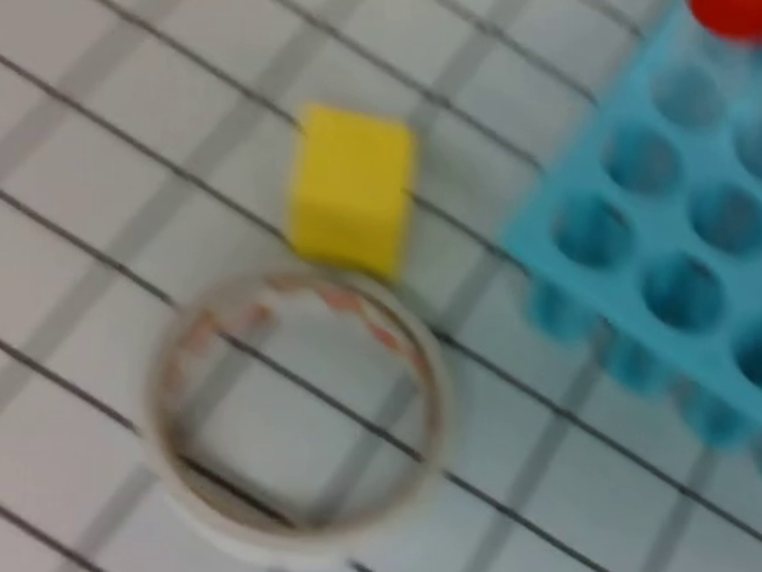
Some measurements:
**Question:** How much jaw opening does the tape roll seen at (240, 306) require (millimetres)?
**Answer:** 97 mm

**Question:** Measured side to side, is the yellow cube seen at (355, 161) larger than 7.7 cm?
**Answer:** No

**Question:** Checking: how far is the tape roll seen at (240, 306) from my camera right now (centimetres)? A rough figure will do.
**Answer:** 35 cm

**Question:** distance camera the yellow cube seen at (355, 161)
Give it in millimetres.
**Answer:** 351 mm

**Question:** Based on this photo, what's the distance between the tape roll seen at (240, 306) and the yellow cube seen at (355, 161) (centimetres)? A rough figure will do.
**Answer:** 6 cm

